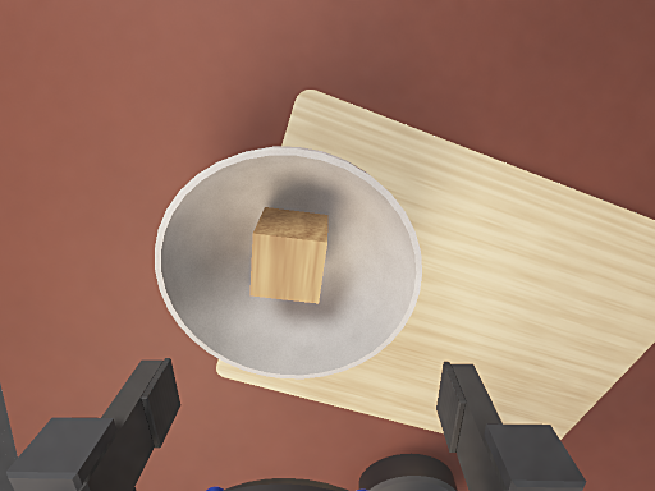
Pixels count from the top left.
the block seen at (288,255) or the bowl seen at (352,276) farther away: The bowl.
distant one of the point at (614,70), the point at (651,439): The point at (651,439).
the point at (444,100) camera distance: 202 mm.
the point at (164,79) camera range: 198 mm.
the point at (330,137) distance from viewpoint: 208 mm.
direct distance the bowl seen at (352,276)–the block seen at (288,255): 57 mm.
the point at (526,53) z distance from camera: 191 mm.
